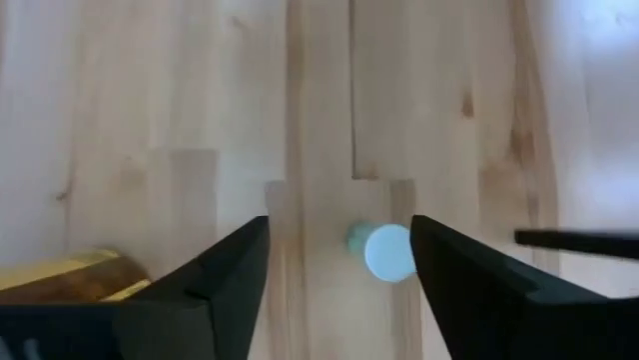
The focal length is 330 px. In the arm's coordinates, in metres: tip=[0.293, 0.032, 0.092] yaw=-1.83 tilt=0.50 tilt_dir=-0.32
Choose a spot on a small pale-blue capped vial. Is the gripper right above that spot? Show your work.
Small pale-blue capped vial: pixel (381, 248)
Spot straight below the gripper: (328, 230)
Gap right in the image ~ 0.020 m
Gap up in the image ~ -0.007 m
Image right, in the arm's axes = (cos(yaw), sin(yaw)) = (cos(-1.83), sin(-1.83)) = (-0.256, -0.967)
Image up, in the arm's axes = (-sin(yaw), cos(yaw)) = (0.967, -0.256)
Move = gap right * image right + gap up * image up = 0.020 * (-0.256, -0.967) + (-0.007) * (0.967, -0.256) = (-0.012, -0.018) m
Target = tip + move = (0.293, 0.032) + (-0.012, -0.018) = (0.281, 0.014) m
Distance to move = sqrt((-0.012)**2 + (-0.018)**2) = 0.022 m
Lined up (within 0.02 m)? 0.022 >= 0.02, so no
